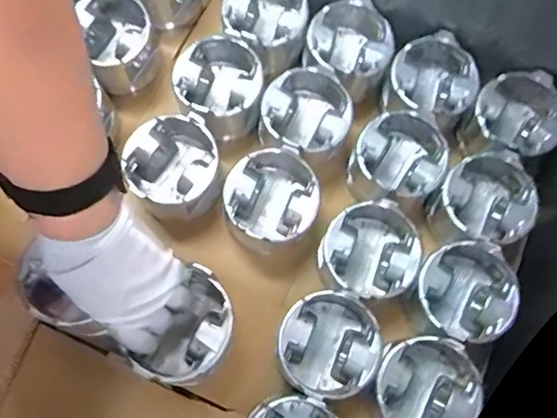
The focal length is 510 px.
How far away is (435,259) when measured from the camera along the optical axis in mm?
525

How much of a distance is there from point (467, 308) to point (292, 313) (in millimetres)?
195

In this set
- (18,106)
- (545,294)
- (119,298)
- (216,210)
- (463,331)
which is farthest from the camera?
(545,294)

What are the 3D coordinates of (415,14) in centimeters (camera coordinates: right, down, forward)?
(15.9, -22.6, 59.0)

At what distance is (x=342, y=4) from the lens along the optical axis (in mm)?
606

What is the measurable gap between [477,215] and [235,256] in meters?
0.285

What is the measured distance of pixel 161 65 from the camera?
26.10 inches

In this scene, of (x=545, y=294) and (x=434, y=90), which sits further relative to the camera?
(x=545, y=294)

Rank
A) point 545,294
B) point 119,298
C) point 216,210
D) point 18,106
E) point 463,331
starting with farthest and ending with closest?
1. point 545,294
2. point 216,210
3. point 463,331
4. point 119,298
5. point 18,106

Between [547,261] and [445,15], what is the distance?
506mm

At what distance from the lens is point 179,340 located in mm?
485

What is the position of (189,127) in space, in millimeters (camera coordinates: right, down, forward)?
(-97, -88, 551)

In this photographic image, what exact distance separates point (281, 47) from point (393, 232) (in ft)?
0.839

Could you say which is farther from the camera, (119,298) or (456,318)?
(456,318)

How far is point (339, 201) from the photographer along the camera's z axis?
61.7 centimetres

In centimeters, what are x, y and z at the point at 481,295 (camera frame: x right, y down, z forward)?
(21.5, 9.2, 53.8)

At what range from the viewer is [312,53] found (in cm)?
58.1

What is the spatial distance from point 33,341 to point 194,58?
1.142 ft

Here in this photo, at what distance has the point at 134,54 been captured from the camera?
0.587 meters

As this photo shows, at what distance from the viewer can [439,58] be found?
0.638 metres

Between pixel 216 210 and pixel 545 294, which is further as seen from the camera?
pixel 545 294

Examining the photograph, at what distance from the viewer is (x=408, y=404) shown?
0.523m

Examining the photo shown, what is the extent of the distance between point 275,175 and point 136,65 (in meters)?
0.212
